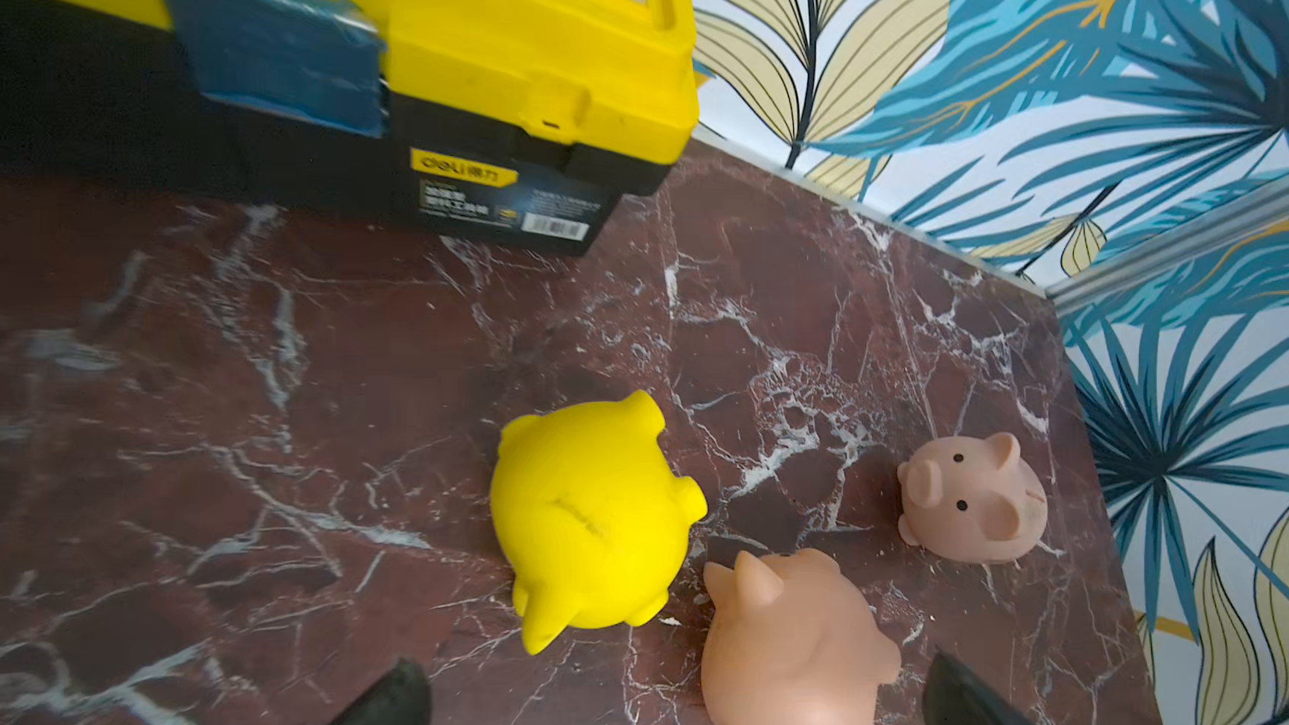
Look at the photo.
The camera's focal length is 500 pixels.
In this image, the depth of the peach-orange piggy bank at (797,660) is roughly 0.27 meters.
The yellow piggy bank at (594,511) is approximately 0.11 meters in width.
